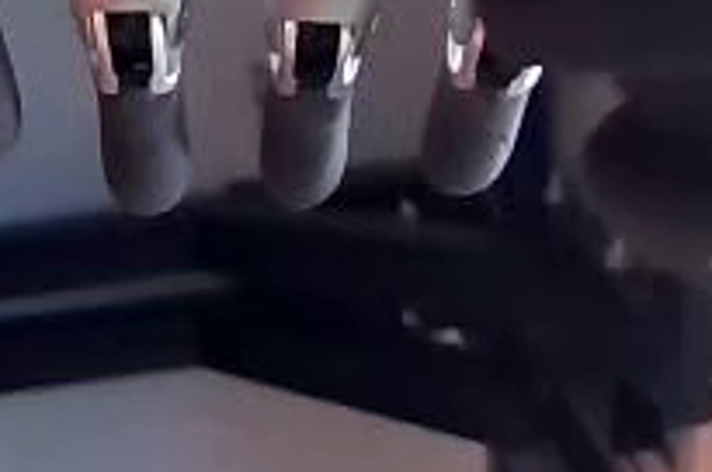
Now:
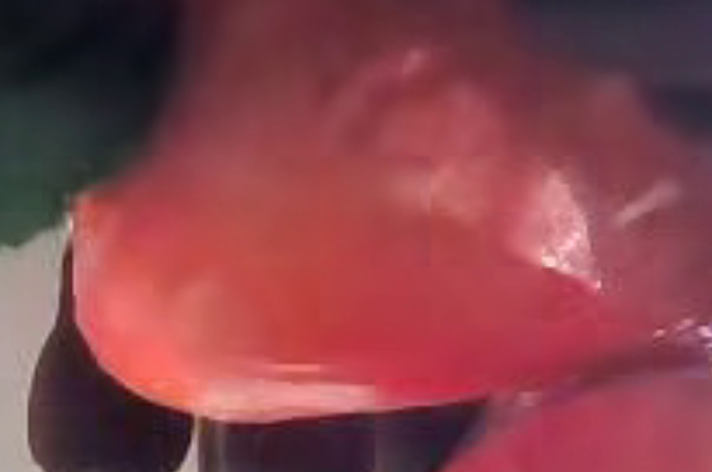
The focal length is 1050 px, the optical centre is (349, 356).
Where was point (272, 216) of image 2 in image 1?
out of view
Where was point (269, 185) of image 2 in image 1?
out of view
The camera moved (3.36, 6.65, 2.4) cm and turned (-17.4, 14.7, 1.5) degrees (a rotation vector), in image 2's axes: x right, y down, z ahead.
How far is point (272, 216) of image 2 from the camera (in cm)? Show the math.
Match in image 1: out of view, so can't triangulate
Depth ≈ 9.1 cm
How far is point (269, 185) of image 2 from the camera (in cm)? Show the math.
Match in image 1: out of view, so can't triangulate
Depth ≈ 9.0 cm
